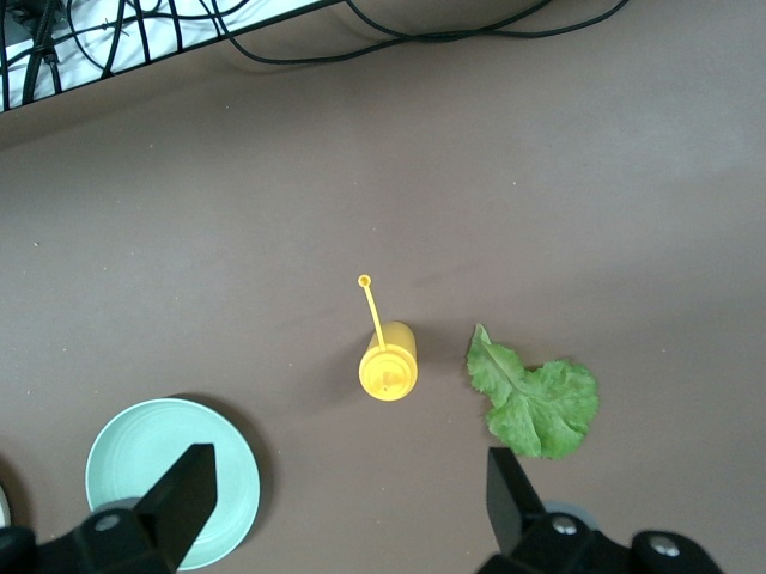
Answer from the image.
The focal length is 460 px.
If the wrist rolled 180 degrees so the camera is upside down, would the yellow squeeze bottle at x=389, y=361 show up to the left or right of the green lettuce leaf? Answer: right
If the camera pans left, will the green lettuce leaf drift toward the middle of the frame? Answer: no
